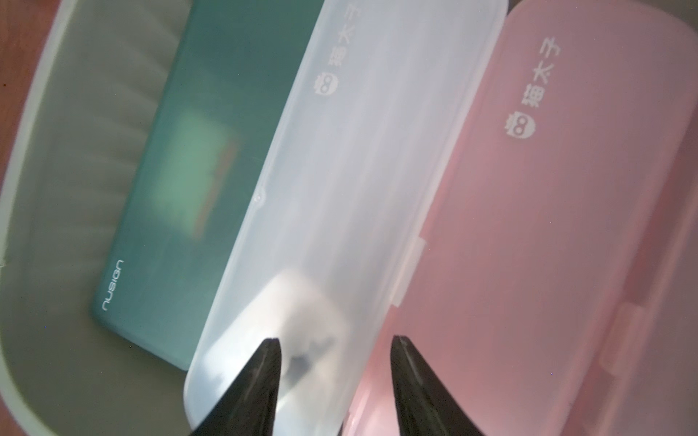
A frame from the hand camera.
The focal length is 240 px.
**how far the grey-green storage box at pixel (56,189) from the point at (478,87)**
20.7 cm

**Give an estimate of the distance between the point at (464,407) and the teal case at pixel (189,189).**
16.2 cm

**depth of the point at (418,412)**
7.3 cm

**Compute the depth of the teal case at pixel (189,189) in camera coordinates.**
13.0 cm

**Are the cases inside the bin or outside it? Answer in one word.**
Inside

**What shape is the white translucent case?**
Long rectangle with rounded corners

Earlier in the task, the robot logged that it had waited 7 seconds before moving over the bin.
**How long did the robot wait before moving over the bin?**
The robot waited 7 seconds.

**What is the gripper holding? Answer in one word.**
Nothing

